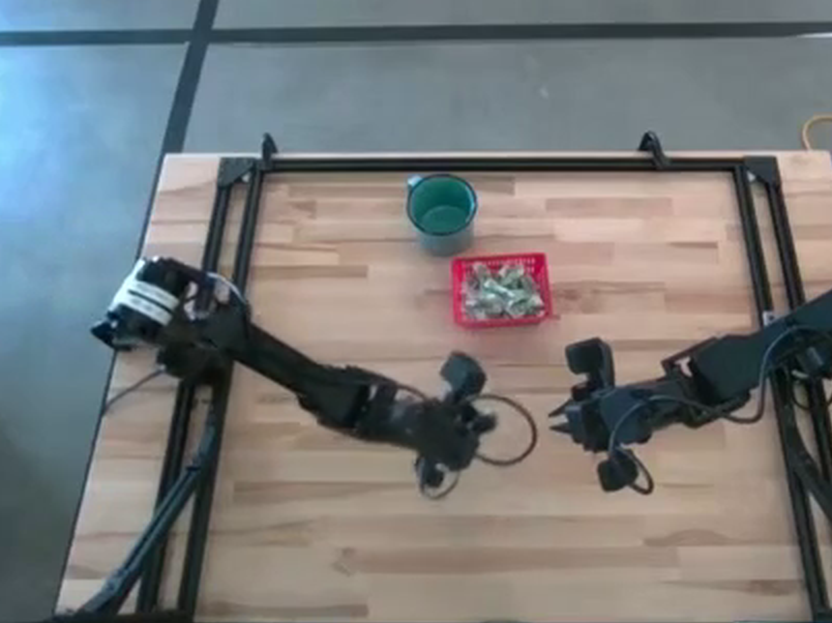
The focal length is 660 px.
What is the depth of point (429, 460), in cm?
90.6
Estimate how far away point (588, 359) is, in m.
0.827
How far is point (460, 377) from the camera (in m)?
0.880
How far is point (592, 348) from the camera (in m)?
0.840
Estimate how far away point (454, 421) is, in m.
0.827
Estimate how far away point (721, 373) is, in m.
0.718
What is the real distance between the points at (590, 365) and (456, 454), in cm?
20.4
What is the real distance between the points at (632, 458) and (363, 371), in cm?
35.6
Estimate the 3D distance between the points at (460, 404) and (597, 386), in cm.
18.6
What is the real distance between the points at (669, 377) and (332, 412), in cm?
39.0
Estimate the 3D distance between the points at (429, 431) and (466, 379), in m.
0.112
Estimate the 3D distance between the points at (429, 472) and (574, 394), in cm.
23.2
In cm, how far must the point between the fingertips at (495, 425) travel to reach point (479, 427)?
3.2
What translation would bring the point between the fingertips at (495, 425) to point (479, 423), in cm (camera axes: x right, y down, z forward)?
-2.4, -1.2, -3.5
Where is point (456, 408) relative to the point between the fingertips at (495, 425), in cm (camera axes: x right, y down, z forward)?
-5.5, -3.9, -6.4
